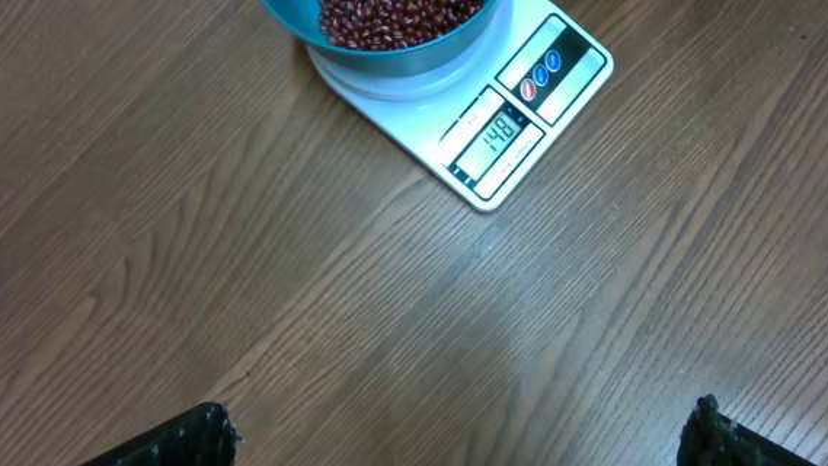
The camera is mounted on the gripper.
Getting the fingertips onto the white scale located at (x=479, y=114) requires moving 1 cm to the right, 2 cm up and 28 cm forward.
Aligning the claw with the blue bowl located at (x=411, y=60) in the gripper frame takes 3 cm to the left and 6 cm up.
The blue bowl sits 29 cm from the camera.
